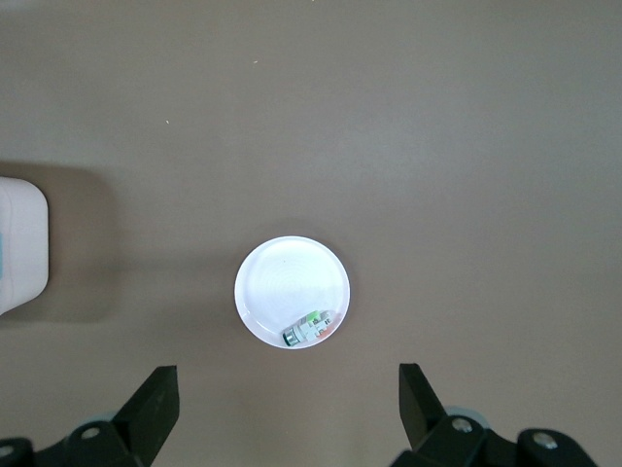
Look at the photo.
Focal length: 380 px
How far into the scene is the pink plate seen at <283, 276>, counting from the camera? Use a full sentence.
From where the picture was taken, the pink plate seen at <283, 276> is about 61.3 cm away.

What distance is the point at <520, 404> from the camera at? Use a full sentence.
From where the picture was taken, the point at <520, 404> is about 63.7 cm away.

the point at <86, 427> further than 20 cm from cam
no

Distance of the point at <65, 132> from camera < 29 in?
yes

